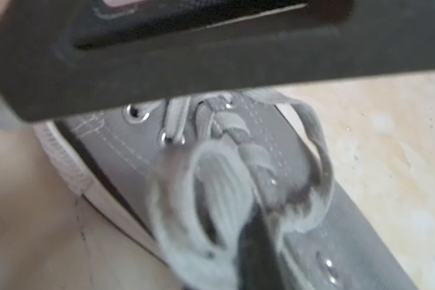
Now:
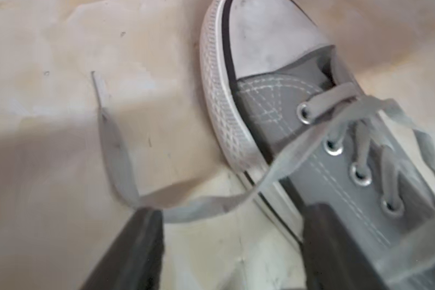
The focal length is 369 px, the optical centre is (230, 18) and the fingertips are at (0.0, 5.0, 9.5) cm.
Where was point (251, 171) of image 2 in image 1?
[88, 194]
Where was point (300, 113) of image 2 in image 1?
[129, 114]
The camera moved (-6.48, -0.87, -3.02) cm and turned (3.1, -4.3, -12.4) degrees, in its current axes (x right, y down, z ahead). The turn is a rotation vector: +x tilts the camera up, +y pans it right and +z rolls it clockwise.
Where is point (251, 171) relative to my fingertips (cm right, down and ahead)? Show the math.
Match in image 1: (88, 194)
Lens distortion: small
Corrected for the turn = (88, 194) rotated by (-3.1, 4.3, 12.4) degrees = (80, 181)
Shift in x = 80 - 251 = -171 px
Pixels from centre = 80 - 230 = -150 px
Depth = (focal length * move right - pixels from centre * move ahead) / shift = (369 * (-6.48) - (-150) * (-3.02)) / (-171) = (-2391.12 - 453) / (-171) = -2844.12 / (-171) = 16.6 cm
Right of the camera ≈ 1.0 cm
Down from the camera ≈ 6.4 cm
From the fingertips = (right, down, depth) - fingertips = (1.0, 6.4, 16.6) - (0.0, 5.0, 9.5) = (1.0, 1.4, 7.1) cm
Is that point where the fingertips would close? no
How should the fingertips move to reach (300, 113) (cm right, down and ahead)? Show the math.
Match in image 1: (129, 114)
Lens distortion: small
Corrected for the turn = (129, 114) rotated by (-3.1, 4.3, 12.4) degrees = (137, 112)
Shift in x = 137 - 300 = -163 px
Pixels from centre = 137 - 230 = -93 px
Depth = (focal length * move right - pixels from centre * move ahead) / shift = (369 * (-6.48) - (-93) * (-3.02)) / (-163) = (-2391.12 - 280.86) / (-163) = -2671.98 / (-163) = 16.4 cm
Right of the camera ≈ 3.1 cm
Down from the camera ≈ 4.0 cm
From the fingertips = (right, down, depth) - fingertips = (3.1, 4.0, 16.4) - (0.0, 5.0, 9.5) = (3.1, -1.0, 6.9) cm
Is that point where the fingertips would close? no
